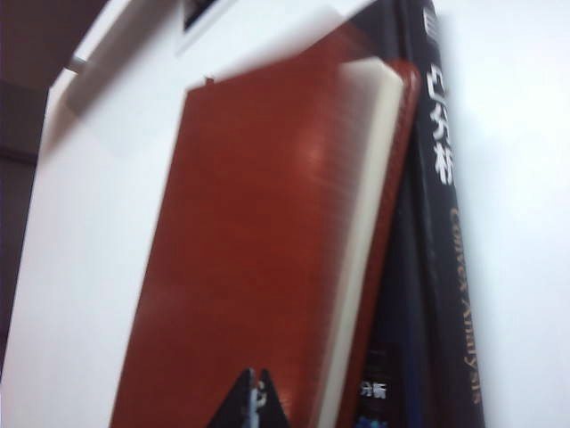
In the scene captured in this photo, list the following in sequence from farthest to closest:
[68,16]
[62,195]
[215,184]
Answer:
1. [62,195]
2. [68,16]
3. [215,184]

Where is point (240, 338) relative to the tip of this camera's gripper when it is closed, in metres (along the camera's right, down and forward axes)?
(-0.009, 0.010, 0.056)

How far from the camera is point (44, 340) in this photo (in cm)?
49.7

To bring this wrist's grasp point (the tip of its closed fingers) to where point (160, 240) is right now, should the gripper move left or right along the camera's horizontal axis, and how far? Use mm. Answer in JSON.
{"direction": "left", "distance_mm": 62}

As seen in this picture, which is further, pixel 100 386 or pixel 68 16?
pixel 68 16

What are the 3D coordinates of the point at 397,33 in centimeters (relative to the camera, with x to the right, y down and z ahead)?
(4.0, -6.7, 15.2)

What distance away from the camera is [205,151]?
202mm

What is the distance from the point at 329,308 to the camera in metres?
0.125

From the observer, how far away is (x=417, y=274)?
0.130 metres

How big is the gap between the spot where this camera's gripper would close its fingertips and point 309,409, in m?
0.037

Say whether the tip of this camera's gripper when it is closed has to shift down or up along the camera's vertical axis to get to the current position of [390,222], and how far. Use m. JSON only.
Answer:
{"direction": "up", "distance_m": 0.034}

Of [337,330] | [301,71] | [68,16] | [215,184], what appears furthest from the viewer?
[68,16]

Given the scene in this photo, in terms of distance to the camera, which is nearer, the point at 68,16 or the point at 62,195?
the point at 68,16

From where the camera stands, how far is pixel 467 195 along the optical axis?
0.482ft

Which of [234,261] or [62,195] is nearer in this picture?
[234,261]

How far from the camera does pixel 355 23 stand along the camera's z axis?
0.170m

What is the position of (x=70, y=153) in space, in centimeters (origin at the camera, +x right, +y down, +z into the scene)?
(-30.7, -8.2, 57.0)

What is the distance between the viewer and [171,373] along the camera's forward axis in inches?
7.35

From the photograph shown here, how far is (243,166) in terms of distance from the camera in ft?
0.566

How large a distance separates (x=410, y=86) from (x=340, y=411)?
10.7 cm

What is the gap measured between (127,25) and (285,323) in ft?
1.560

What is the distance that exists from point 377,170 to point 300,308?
5.0cm

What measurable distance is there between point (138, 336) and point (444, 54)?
0.664 feet

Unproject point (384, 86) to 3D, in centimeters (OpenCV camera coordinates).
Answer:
(3.0, -3.9, 12.8)

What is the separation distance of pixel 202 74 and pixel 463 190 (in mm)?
237

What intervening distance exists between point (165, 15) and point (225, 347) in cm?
35.8

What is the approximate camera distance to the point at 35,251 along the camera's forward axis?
61.6 centimetres
